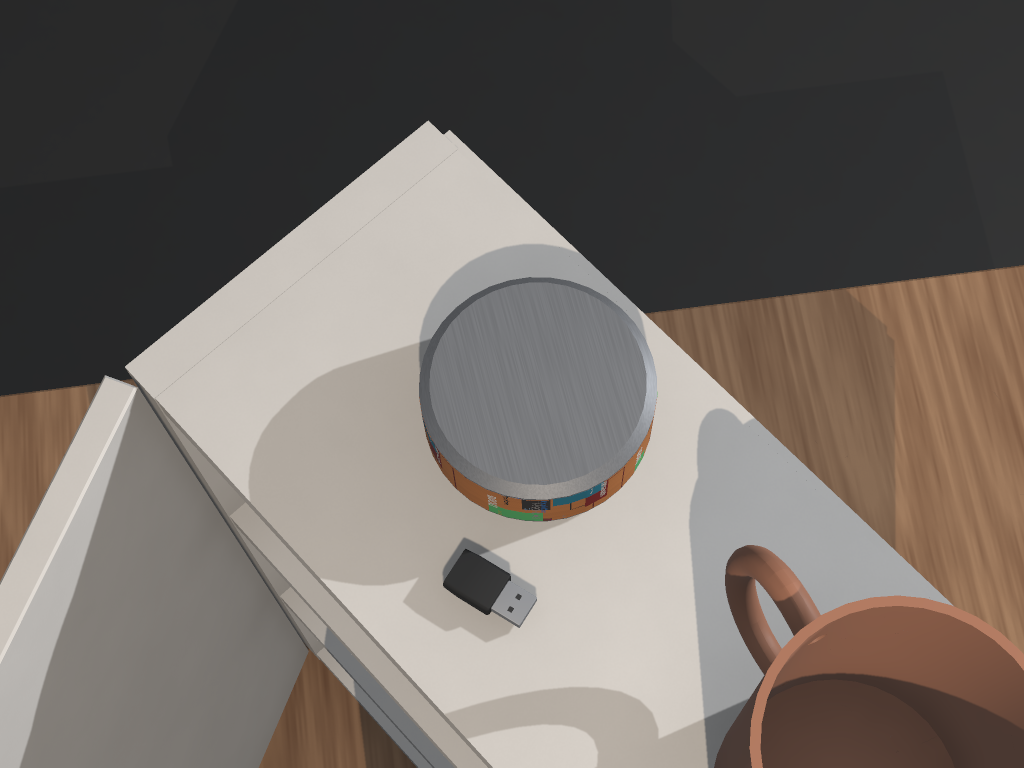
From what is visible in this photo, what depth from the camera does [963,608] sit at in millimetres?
1069

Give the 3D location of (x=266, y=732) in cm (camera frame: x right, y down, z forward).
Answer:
(-15.5, 22.0, 102.4)

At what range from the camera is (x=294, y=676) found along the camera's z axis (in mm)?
1047

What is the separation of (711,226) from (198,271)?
63.8cm

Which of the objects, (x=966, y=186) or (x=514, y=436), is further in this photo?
(x=966, y=186)

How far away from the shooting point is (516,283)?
1.935ft

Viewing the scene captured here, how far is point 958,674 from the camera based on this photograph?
502mm

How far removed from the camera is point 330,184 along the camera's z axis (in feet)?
6.730

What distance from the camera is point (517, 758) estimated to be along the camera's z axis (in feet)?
1.844

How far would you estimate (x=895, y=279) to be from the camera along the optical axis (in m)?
1.990

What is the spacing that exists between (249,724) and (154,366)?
414mm

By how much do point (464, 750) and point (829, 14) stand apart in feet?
5.291

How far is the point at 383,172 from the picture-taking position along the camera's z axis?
0.645m

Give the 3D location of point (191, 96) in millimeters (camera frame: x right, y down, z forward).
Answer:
(-414, -372, 2102)

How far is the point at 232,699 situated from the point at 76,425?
0.298 meters

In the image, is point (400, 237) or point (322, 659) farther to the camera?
point (322, 659)
